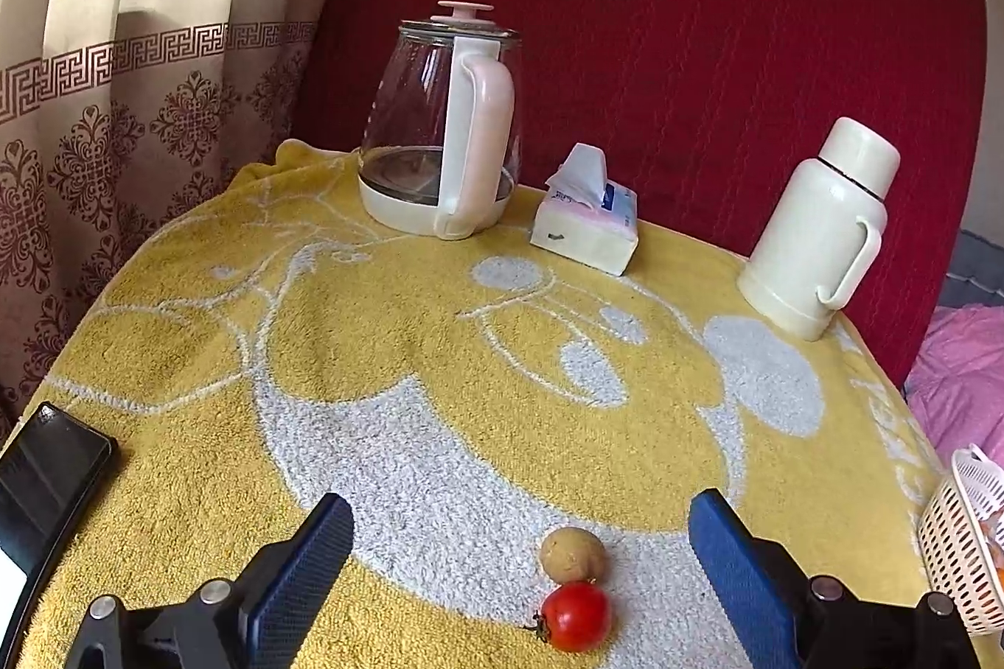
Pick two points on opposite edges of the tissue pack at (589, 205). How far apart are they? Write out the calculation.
Actual span ≈ 8.6 cm
Endpoints: (547, 189), (636, 223)
Span in the image = √((636 - 547)² + (223 - 189)²) = 95 px
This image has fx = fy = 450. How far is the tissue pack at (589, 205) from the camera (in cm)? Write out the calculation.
Distance = focal length × actual span / span in the image = 450 × 8.6 / 95 = 40.7 cm
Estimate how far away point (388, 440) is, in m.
0.215
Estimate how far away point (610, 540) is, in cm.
20.4
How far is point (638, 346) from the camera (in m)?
0.318
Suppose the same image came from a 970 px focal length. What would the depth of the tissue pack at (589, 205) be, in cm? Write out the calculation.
Distance = focal length × actual span / span in the image = 970 × 8.6 / 95 = 87.8 cm
